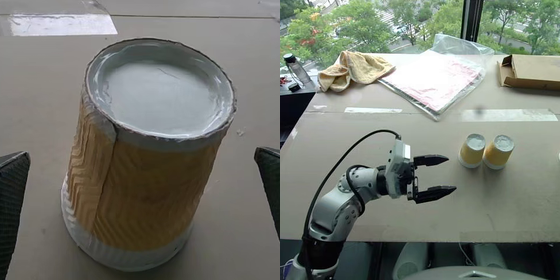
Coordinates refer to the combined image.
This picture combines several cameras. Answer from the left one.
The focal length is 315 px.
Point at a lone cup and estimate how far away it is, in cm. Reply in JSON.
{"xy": [145, 153], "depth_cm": 9.4}
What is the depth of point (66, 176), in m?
0.161
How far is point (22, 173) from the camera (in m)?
0.095
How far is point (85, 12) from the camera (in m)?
0.293
